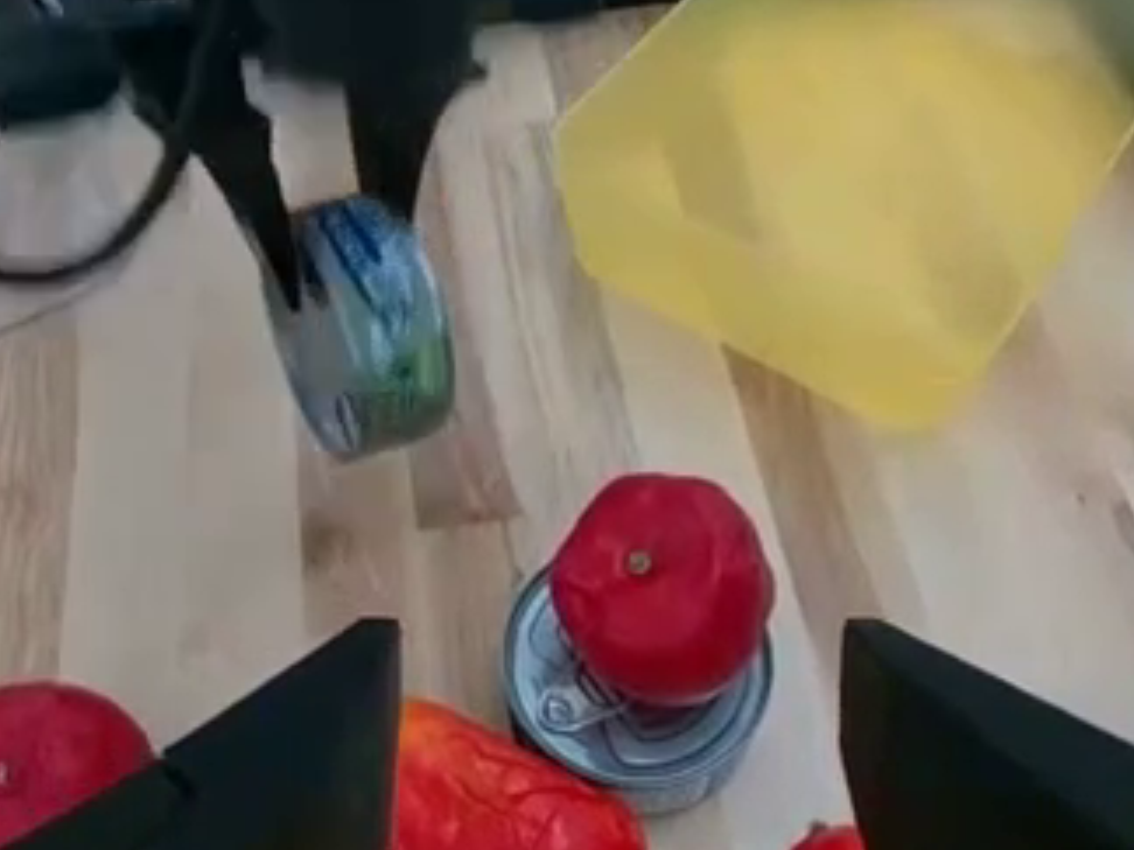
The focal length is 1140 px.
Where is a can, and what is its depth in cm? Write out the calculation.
Position in the image: (656, 750)
Edge pixels: (506, 666), (751, 740)
Size in pixels = sqrt((751 - 506)^2 + (740 - 666)^2) = 256 px
True size ≈ 8.0 cm
Depth = focal length * true size / size in pixels = 1140 * 8.0 / 256 = 35.6 cm
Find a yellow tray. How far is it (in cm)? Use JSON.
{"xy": [841, 148], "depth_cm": 52.6}
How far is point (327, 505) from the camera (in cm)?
43.4
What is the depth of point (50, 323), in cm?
48.7
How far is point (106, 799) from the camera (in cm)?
6.9
